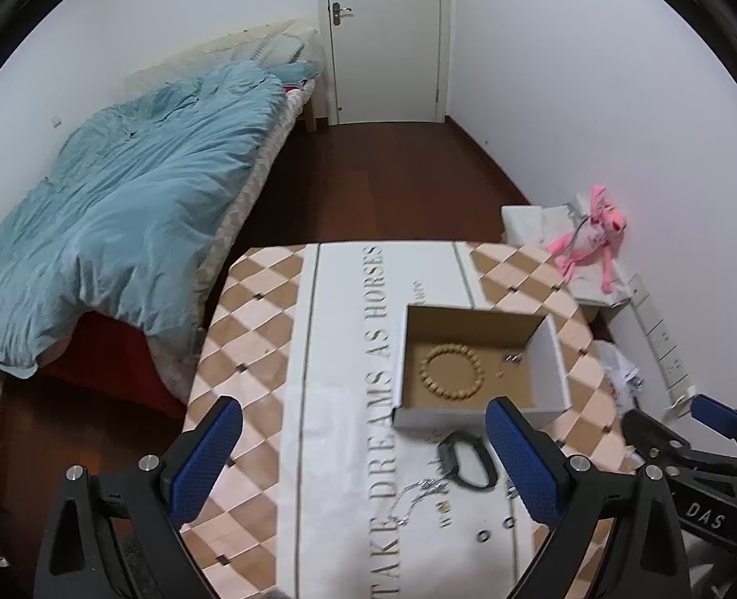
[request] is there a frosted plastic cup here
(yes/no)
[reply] no
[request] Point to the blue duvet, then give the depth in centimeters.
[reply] [121, 212], 35.0 centimetres
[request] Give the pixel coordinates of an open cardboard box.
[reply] [556, 361]
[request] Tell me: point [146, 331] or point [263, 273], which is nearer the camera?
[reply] point [146, 331]
